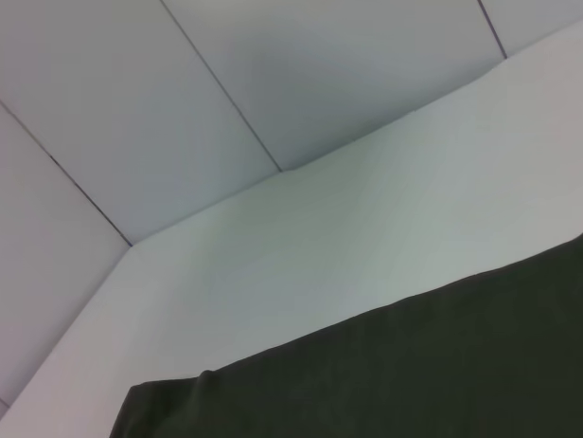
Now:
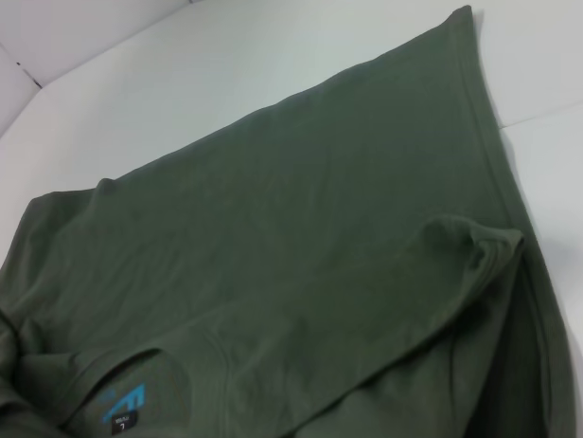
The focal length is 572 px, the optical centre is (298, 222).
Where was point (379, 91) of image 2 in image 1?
[516, 309]
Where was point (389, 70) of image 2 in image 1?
[523, 284]
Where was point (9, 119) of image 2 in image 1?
[99, 277]
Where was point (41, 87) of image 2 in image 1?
[131, 245]
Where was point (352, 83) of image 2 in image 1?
[481, 293]
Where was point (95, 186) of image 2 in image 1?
[194, 376]
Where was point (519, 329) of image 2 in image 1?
out of view
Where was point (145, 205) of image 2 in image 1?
[253, 411]
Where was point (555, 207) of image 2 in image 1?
out of view
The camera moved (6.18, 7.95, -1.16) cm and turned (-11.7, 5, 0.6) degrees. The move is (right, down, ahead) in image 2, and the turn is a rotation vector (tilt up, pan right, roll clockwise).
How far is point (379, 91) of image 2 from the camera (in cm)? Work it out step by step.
Match in image 1: (516, 309)
Lens distortion: small
With the camera's turn undone = (516, 309) rotated by (11.7, -5, -0.6) degrees = (459, 189)
Shift in y = 189 - 91 = 98 px
Pixels from centre = 189 - 222 = -33 px
Depth = (focal length · move down - pixels from centre · move ahead) / shift = (572 · 7.95 - (-33) · (-1.16)) / 98 = (4547.4 - 38.28) / 98 = 4509.12 / 98 = 46.0 cm
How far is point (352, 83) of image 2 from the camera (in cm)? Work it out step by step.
Match in image 1: (481, 293)
Lens distortion: small
With the camera's turn undone = (481, 293) rotated by (11.7, -5, -0.6) degrees = (427, 174)
Shift in y = 174 - 83 = 91 px
Pixels from centre = 174 - 222 = -48 px
Depth = (focal length · move down - pixels from centre · move ahead) / shift = (572 · 7.95 - (-48) · (-1.16)) / 91 = (4547.4 - 55.68) / 91 = 4491.72 / 91 = 49.4 cm
